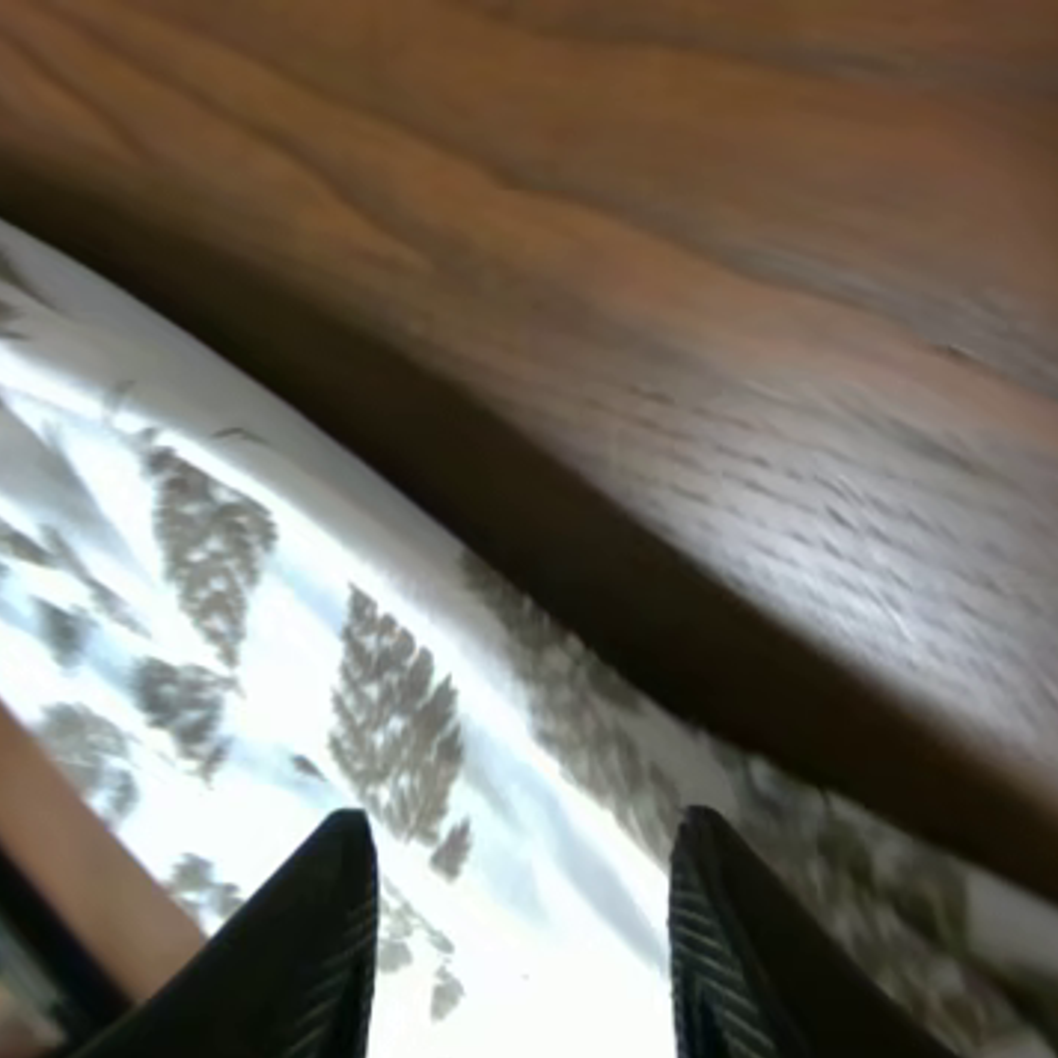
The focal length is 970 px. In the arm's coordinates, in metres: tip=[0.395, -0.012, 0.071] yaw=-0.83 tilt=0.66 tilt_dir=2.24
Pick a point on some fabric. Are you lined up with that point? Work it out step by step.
Fabric: pixel (468, 723)
Spot straight below the gripper: (833, 603)
Error right in the image ≈ -0.060 m
Error up in the image ≈ -0.036 m
Image right, in the arm's axes = (cos(yaw), sin(yaw)) = (cos(-0.83), sin(-0.83)) = (0.675, -0.738)
Image up, in the arm's axes = (-sin(yaw), cos(yaw)) = (0.738, 0.675)
Move = error right × image right + error up × image up = -0.060 × (0.675, -0.738) + (-0.036) × (0.738, 0.675) = (-0.067, 0.020) m
Goal = tip + move = (0.395, -0.012) + (-0.067, 0.020) = (0.328, 0.008) m
Length of the move = √((-0.067)² + 0.020²) = 0.070 m
Lined up (within 0.02 m)? 0.070 ≥ 0.02, so no
